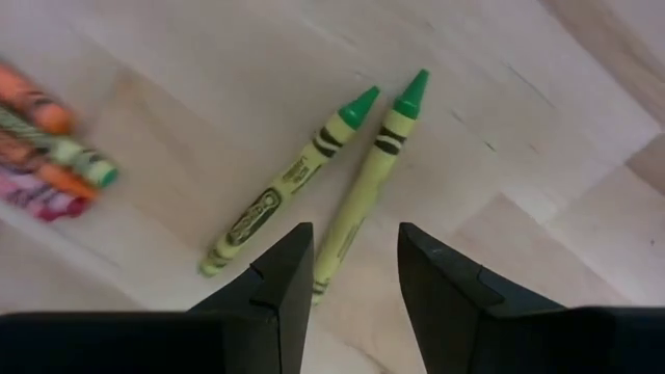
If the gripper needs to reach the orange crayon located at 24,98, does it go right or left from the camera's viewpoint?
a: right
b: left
b
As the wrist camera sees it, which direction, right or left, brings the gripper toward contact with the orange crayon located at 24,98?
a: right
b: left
b
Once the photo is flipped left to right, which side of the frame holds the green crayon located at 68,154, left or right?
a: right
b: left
a
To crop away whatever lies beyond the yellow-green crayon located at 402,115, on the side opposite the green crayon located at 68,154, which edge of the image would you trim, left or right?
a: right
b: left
a
